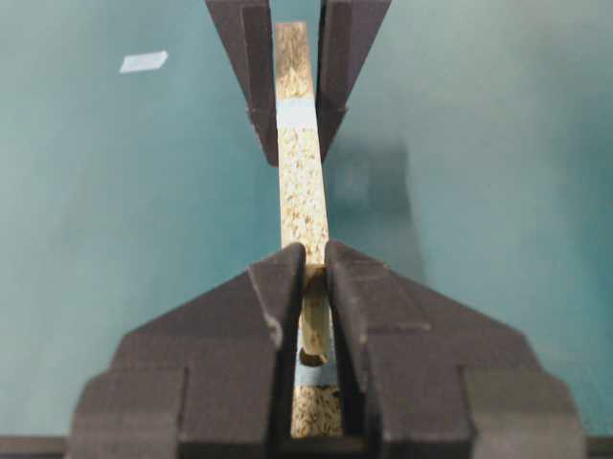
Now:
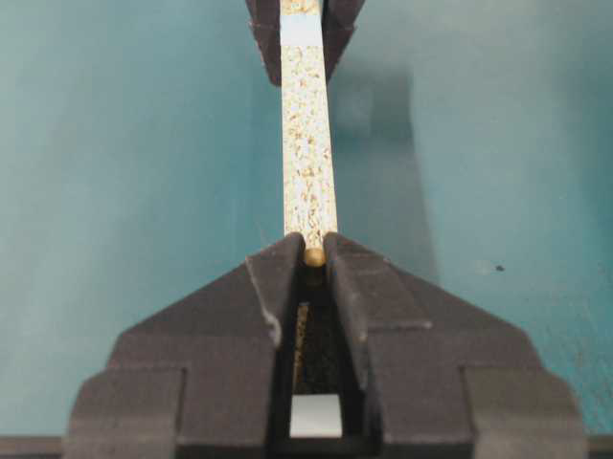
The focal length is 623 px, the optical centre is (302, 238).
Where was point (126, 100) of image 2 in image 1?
[155, 291]
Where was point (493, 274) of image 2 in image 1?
hidden
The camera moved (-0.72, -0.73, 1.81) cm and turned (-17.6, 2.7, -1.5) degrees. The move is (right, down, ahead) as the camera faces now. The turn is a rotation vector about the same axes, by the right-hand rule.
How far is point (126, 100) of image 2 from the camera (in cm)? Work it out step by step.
Match in image 1: (155, 291)
Lens distortion: small
Corrected for the turn = (155, 291) rotated by (17.6, -2.7, 1.5) degrees = (121, 92)
Disparity in y = 92 - 100 = -8 px, too small to triangulate
Depth ≈ 22.1 cm
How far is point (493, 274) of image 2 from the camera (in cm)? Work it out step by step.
Match in image 1: hidden, so can't triangulate
Depth ≈ 18.1 cm
